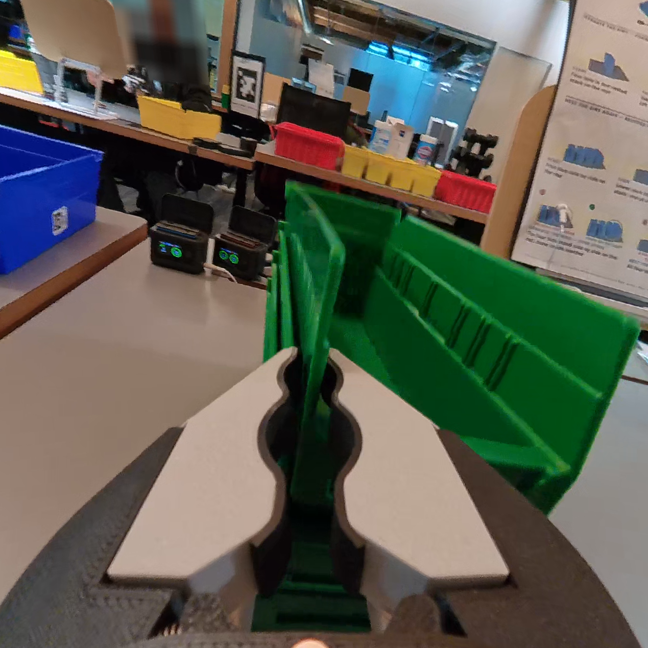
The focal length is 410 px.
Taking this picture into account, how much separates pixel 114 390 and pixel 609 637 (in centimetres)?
37.6

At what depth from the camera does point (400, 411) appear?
0.323ft

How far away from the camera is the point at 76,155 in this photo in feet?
2.189

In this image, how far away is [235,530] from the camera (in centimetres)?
6.6

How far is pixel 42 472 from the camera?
0.861 ft

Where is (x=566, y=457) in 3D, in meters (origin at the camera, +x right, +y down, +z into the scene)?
(0.086, 0.048, 0.142)

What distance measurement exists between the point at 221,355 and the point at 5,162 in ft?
1.652

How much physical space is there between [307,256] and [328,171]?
1.684 m

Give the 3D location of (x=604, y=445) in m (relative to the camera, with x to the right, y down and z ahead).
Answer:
(0.340, 0.151, 0.487)

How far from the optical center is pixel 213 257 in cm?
66.1

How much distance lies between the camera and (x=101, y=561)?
6.0 centimetres

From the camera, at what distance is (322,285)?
13.2 cm

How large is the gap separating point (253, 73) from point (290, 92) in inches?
9.19

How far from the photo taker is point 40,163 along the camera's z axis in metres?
0.664
